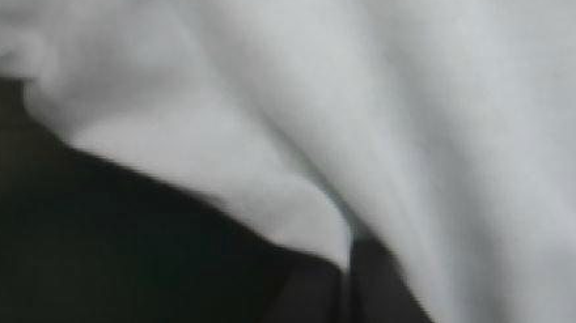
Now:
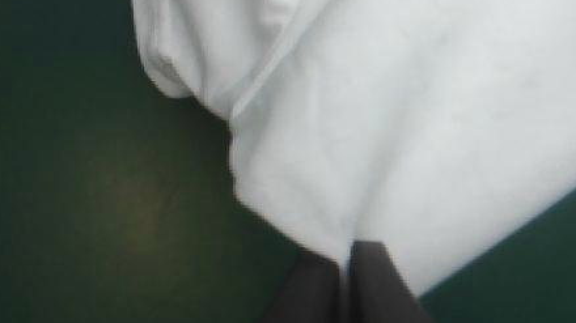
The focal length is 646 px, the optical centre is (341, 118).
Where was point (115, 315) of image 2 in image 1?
out of view
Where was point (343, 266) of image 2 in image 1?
on the gripper
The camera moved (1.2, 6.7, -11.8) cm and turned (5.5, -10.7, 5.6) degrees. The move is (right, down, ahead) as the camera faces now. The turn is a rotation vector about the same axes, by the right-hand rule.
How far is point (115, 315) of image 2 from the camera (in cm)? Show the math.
Same point in image 1: out of view, so can't triangulate
Depth: about 25.0 cm
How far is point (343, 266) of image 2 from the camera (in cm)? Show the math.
Same point in image 1: it moves with the camera, so can't triangulate
Depth: about 10.6 cm
